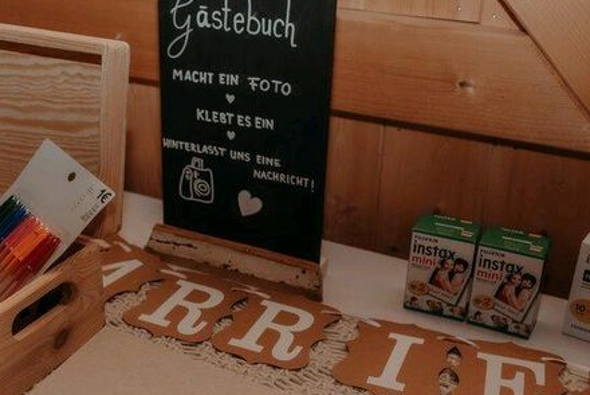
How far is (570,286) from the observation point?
1.11 metres

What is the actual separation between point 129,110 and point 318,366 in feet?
1.96

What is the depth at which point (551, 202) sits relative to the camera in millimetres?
1125

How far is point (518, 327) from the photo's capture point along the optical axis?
1.02 meters

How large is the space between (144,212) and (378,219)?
365 mm

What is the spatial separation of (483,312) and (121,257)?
0.49m

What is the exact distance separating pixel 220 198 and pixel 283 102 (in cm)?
16

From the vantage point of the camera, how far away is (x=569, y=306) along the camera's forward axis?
3.35 feet

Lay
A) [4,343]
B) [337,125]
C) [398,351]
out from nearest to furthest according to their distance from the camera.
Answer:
[4,343], [398,351], [337,125]

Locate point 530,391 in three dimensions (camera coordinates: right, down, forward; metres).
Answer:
(0.25, 0.21, 0.92)

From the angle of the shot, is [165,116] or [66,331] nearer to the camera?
[66,331]

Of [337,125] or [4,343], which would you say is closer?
[4,343]

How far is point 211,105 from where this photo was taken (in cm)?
108

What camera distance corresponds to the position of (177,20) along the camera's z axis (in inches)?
41.5

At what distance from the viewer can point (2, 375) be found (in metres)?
0.82

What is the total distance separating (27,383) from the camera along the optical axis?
859 mm

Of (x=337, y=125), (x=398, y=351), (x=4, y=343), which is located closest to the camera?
(x=4, y=343)

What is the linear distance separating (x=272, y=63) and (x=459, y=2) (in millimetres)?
243

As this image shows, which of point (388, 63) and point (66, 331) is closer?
point (66, 331)

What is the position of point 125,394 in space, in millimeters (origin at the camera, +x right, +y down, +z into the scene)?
(-172, 200, 822)

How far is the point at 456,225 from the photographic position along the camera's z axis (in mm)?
1032

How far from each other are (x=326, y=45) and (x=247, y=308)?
0.33 m

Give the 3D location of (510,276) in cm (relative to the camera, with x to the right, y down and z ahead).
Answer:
(25, 9, 100)
